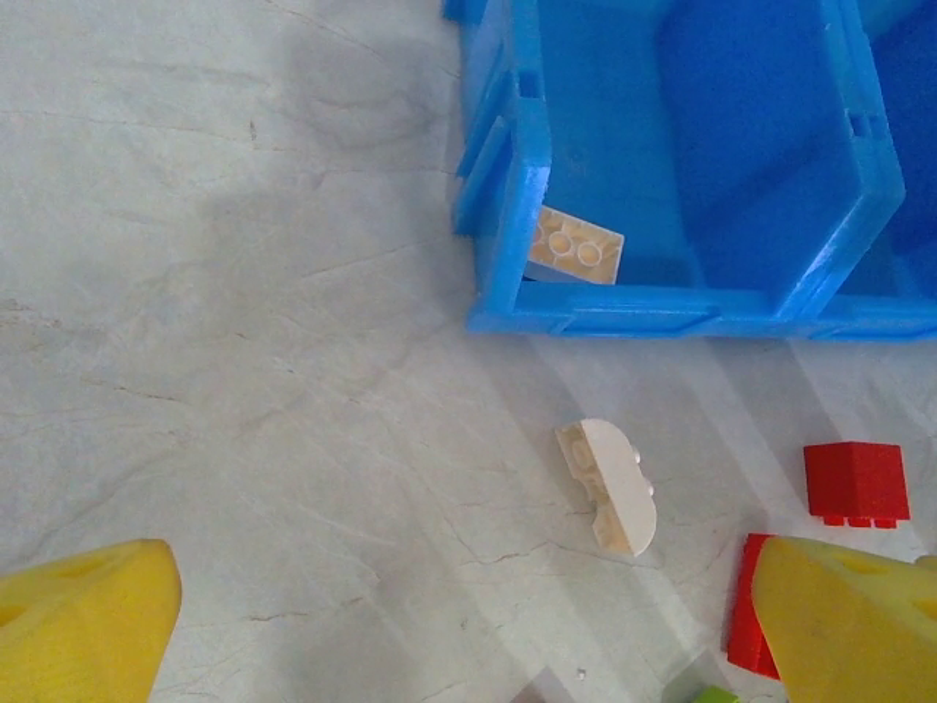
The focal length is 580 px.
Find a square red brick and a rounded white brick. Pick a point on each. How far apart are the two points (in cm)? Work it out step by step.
Square red brick: pixel (857, 481), depth ≈ 28.8 cm
Rounded white brick: pixel (609, 485), depth ≈ 25.6 cm
Gap across the image ≈ 13.5 cm
Depth gap = 28.8 - 25.6 = 3.2 cm
Total distance = sqrt(gap across the image^2 + depth gap^2) = sqrt(13.5^2 + 3.2^2) = 13.9 cm
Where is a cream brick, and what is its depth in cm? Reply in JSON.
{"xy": [574, 246], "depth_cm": 28.8}
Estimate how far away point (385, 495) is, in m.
0.26
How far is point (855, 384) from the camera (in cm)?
34.1
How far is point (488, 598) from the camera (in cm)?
26.3
